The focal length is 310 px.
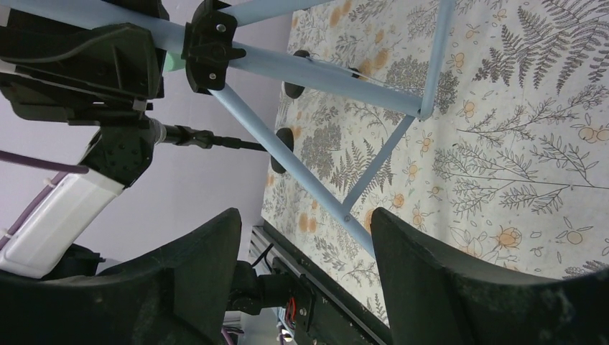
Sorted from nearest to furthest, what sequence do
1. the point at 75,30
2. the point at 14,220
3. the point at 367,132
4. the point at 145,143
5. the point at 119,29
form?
1. the point at 119,29
2. the point at 75,30
3. the point at 145,143
4. the point at 367,132
5. the point at 14,220

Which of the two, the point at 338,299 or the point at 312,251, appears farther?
the point at 312,251

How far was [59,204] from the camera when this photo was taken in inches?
13.83

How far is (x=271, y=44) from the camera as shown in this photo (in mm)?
849

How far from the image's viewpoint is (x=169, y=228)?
79.6 centimetres

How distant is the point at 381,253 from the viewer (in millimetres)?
127

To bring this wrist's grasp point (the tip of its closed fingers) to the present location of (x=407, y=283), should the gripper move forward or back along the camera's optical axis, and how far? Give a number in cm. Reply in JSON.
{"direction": "back", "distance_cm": 5.4}

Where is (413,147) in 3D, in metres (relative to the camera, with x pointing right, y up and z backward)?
(0.130, 0.035, -0.380)

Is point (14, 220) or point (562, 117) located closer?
point (562, 117)

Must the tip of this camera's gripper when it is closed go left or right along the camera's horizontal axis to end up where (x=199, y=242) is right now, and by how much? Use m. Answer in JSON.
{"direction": "left", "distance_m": 0.033}

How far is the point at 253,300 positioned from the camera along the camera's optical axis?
548 mm

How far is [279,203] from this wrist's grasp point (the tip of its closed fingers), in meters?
0.596

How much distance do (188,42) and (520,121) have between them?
277 mm

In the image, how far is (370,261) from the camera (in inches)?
16.81

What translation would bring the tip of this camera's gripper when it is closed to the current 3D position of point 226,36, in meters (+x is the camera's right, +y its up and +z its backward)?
(-0.053, 0.112, -0.057)

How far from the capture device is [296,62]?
9.03 inches

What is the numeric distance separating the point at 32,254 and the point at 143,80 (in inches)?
11.92

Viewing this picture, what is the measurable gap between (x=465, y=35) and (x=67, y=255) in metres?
0.590

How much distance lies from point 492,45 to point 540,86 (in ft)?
0.227

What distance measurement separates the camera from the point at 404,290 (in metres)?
0.098

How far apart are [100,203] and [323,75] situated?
306mm

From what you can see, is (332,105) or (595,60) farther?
(332,105)

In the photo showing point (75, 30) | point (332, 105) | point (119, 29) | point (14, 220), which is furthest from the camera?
point (14, 220)

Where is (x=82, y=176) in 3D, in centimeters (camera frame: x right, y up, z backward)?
(-25.0, 0.0, -34.2)

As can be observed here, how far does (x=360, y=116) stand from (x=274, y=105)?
0.433 meters

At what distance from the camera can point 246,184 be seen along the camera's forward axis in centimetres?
86.9

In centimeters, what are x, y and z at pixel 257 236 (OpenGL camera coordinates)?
(-13.8, -16.8, -86.1)
